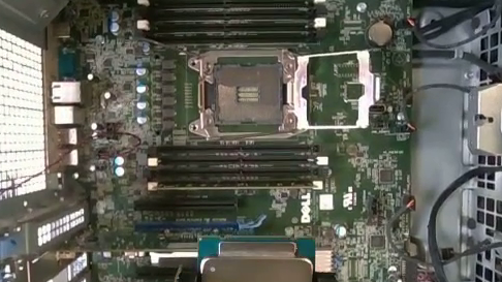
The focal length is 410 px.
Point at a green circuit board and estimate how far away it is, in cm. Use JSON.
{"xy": [143, 64], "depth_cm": 35.7}
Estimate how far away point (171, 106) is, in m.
0.354
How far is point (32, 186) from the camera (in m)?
0.303
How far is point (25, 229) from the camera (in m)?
0.257
